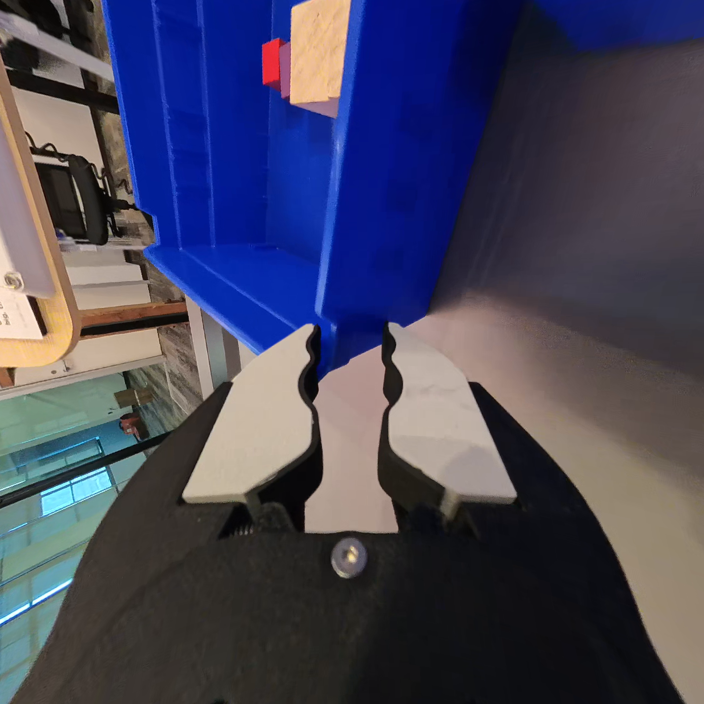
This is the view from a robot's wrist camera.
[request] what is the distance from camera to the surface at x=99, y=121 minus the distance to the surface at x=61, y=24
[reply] Approximately 55.3 cm.
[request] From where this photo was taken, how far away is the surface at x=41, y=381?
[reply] That's 300.9 cm.
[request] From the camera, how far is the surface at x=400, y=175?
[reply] About 10.8 cm from the camera.
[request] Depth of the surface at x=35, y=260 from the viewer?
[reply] The surface at x=35, y=260 sits about 21.8 cm away.
